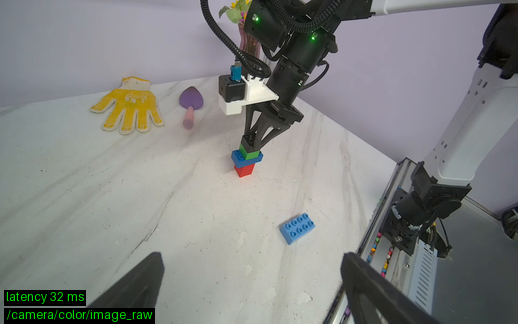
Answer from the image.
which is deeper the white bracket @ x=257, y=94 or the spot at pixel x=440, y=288 The spot at pixel x=440, y=288.
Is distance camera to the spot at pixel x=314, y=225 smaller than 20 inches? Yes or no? Yes.
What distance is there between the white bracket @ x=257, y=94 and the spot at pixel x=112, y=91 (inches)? 18.1 inches.
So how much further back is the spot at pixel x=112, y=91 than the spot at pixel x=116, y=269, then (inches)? 9.5 inches.
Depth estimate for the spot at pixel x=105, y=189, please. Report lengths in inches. 12.9 inches.
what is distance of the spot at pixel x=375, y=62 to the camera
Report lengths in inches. 25.0 inches.
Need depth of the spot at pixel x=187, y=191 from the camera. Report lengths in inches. 14.5 inches.
